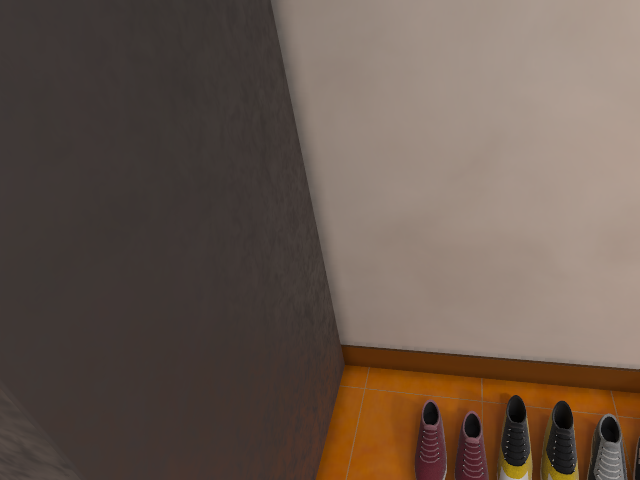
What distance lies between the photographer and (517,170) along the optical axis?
3.777ft

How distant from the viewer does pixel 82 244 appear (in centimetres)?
54.4

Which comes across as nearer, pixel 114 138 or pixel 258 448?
pixel 114 138

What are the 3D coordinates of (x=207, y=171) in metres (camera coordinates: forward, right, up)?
(0.801, -0.186, 0.113)

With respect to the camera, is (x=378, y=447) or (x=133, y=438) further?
(x=378, y=447)

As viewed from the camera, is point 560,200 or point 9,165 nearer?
point 9,165

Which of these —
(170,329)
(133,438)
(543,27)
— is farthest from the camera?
(543,27)

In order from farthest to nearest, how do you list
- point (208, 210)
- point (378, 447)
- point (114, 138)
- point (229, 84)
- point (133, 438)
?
point (378, 447), point (229, 84), point (208, 210), point (133, 438), point (114, 138)

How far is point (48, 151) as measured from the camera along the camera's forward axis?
498 mm

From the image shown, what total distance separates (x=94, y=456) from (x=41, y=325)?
7.23 inches

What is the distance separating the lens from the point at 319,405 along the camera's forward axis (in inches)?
56.96

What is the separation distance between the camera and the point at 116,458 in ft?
1.981

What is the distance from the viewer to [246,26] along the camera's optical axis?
0.930 m

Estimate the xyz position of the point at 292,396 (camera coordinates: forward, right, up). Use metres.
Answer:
(1.218, -0.069, -0.394)

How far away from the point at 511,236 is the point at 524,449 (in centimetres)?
57.8

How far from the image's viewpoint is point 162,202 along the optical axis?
68.5 centimetres

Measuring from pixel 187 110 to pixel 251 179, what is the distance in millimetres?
245

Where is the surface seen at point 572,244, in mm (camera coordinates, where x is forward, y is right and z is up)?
(1235, 644, -11)

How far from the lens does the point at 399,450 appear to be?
4.780 feet

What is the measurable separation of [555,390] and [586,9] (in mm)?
1126

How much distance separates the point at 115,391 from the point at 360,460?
104.4cm

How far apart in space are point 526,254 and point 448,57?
1.864 ft

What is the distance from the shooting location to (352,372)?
1.716 metres
